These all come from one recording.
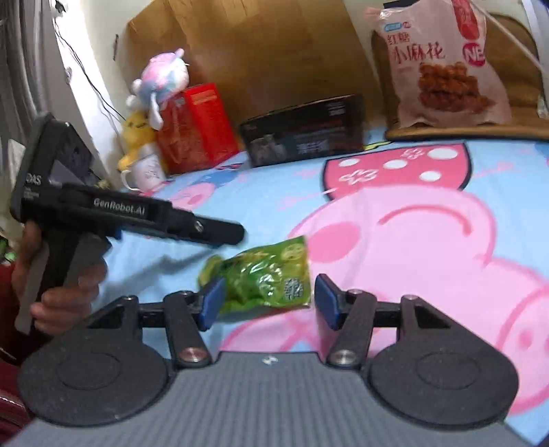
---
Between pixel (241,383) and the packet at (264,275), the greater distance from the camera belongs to the packet at (264,275).
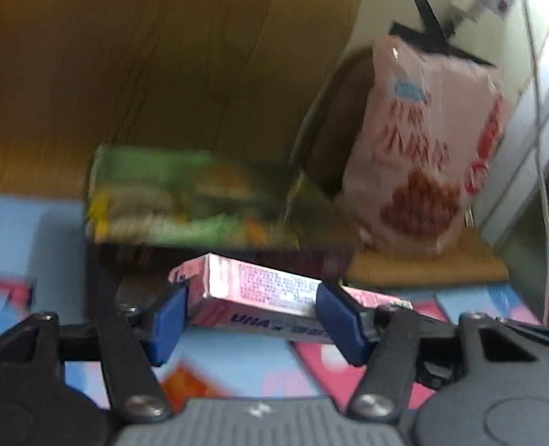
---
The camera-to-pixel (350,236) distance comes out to 12 inches.
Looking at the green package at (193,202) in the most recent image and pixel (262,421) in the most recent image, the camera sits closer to pixel (262,421) in the most recent image.
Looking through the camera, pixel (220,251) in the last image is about 9 inches away.
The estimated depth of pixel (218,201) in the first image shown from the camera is 14 inches.
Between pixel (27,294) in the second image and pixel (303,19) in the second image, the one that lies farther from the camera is pixel (303,19) in the second image.
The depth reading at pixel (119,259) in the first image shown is 12 inches.
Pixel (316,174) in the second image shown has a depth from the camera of 18 inches.
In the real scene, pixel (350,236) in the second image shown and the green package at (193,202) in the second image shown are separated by 5 inches, point to point.
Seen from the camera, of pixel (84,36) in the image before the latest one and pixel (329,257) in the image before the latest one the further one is pixel (84,36) in the image before the latest one.
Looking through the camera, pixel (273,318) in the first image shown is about 5 inches away.
